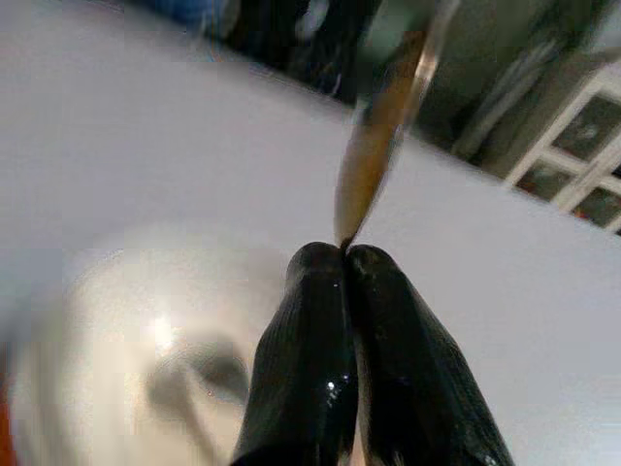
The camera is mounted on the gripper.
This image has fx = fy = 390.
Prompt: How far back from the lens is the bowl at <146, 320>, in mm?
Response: 209 mm.

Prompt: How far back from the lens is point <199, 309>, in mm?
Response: 224 mm.

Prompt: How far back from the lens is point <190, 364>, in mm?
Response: 214 mm.

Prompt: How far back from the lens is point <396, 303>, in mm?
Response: 71 mm.

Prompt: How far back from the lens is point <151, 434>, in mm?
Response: 186 mm.

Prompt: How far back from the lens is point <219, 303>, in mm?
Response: 228 mm.

